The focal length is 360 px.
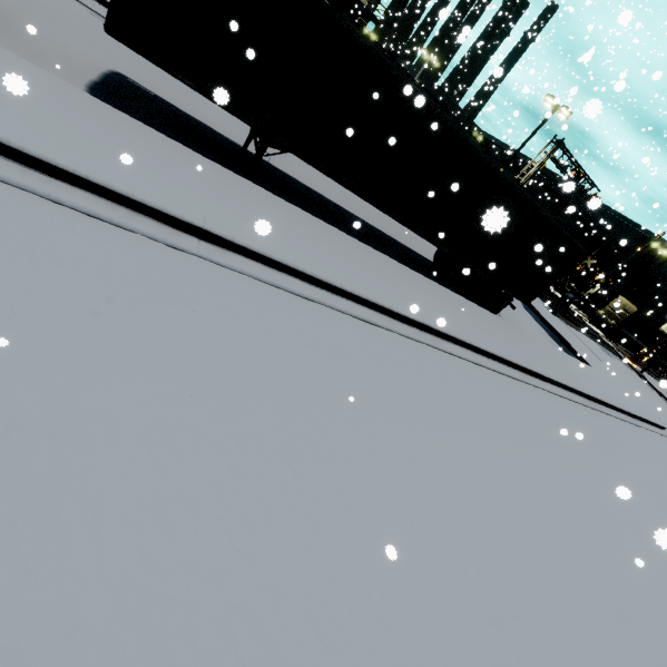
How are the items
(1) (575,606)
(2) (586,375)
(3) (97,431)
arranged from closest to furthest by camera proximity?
(3) (97,431) → (1) (575,606) → (2) (586,375)

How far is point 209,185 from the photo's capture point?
6.27 m

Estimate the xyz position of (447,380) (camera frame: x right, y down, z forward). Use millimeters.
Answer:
(2271, 922, 7205)

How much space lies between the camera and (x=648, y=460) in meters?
12.7

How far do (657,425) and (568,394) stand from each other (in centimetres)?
1054

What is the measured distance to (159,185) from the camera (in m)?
5.23

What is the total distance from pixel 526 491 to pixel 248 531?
16.6 ft

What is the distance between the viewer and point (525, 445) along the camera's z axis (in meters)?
7.25

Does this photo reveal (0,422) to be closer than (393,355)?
Yes

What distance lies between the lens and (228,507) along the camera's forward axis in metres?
2.91

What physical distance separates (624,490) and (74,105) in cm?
911

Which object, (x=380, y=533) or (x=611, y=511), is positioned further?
(x=611, y=511)

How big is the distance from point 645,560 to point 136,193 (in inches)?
421

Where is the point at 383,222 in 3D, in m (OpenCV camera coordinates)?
(2.13, -4.79, 15.16)

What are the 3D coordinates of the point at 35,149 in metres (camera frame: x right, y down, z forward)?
(-3.46, -2.14, 4.02)

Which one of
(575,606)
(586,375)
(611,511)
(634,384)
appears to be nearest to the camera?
(575,606)

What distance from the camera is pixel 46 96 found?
16.5 ft

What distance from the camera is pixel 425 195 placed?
33.4ft

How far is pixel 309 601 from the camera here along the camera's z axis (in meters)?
2.79

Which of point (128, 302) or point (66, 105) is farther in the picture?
point (66, 105)

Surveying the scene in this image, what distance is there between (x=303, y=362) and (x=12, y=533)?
10.5 feet

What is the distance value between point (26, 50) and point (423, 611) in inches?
435

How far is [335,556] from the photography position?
318 centimetres
